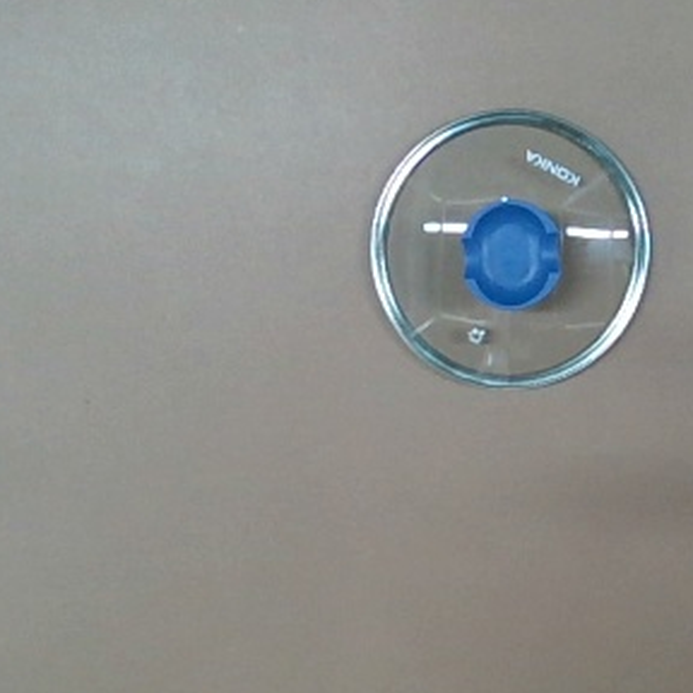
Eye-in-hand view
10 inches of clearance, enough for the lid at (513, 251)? yes
